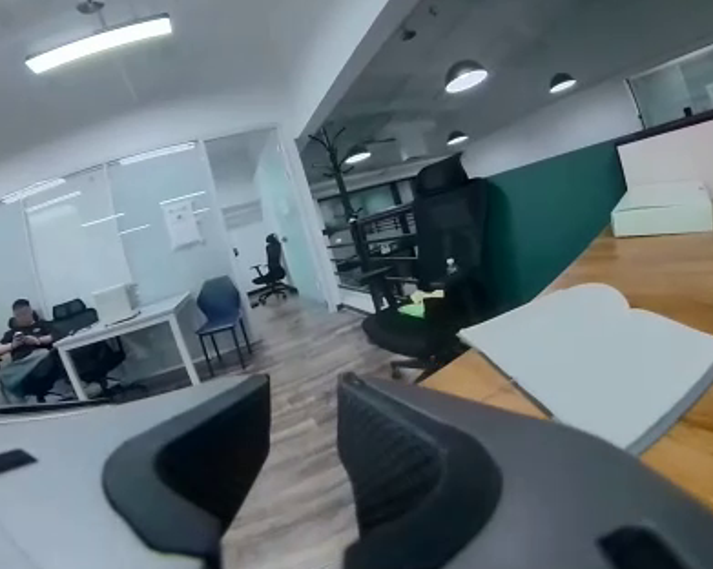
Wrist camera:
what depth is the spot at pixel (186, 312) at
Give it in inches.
93.3 inches
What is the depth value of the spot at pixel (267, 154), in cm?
312.8 centimeters
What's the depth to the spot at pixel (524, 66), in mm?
3583 millimeters
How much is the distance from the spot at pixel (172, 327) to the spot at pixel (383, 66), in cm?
405.5 centimeters
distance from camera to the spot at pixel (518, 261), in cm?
122.6 centimeters
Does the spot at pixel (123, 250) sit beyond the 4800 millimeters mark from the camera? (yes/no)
no
